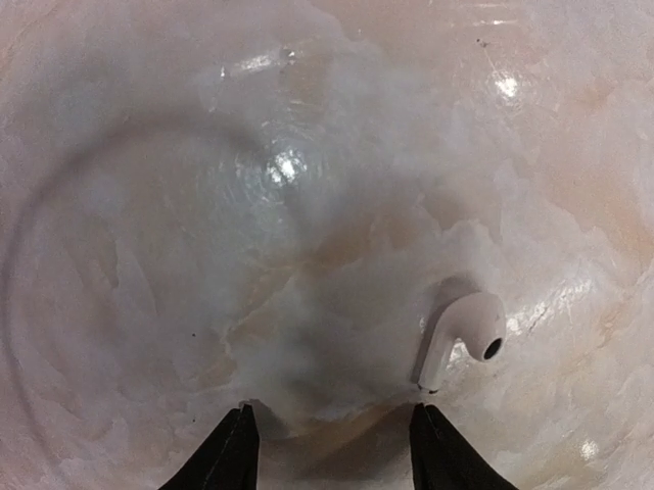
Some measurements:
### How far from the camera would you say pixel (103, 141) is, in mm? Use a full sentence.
The photo places pixel (103, 141) at a depth of 91 millimeters.

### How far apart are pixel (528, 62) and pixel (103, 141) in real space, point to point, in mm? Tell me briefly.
Straight-line distance, pixel (528, 62) to pixel (103, 141): 129 millimeters.

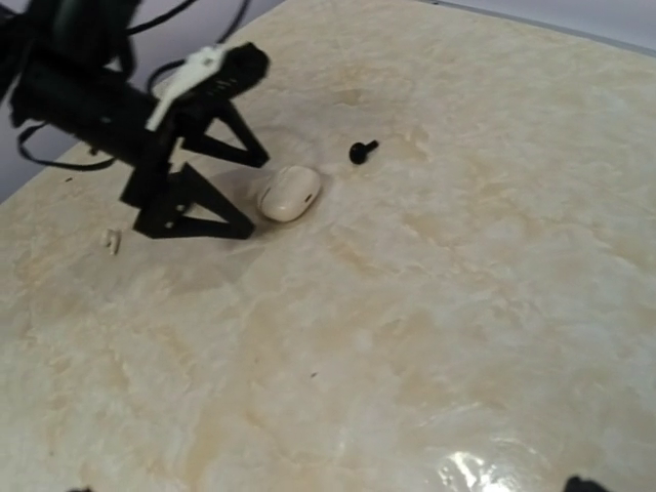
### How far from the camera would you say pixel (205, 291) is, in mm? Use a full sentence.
The photo places pixel (205, 291) at a depth of 409 millimeters.

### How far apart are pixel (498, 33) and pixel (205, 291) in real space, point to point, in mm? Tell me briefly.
Straight-line distance, pixel (498, 33) to pixel (205, 291): 396 millimeters.

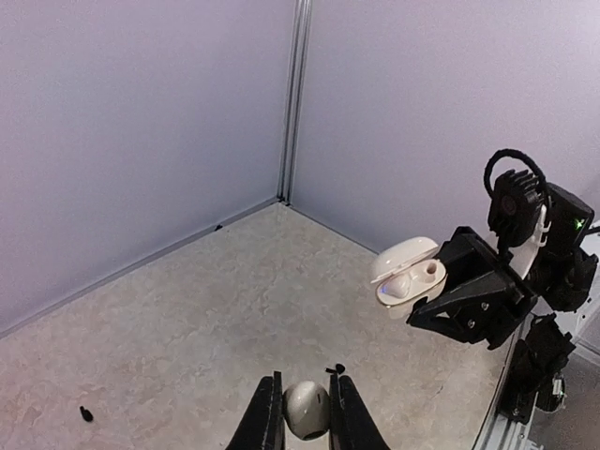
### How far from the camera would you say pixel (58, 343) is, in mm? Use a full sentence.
The photo places pixel (58, 343) at a depth of 452 millimeters.

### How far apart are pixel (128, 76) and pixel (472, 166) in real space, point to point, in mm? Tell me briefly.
Straight-line distance, pixel (128, 76) to pixel (472, 166): 698 millimeters.

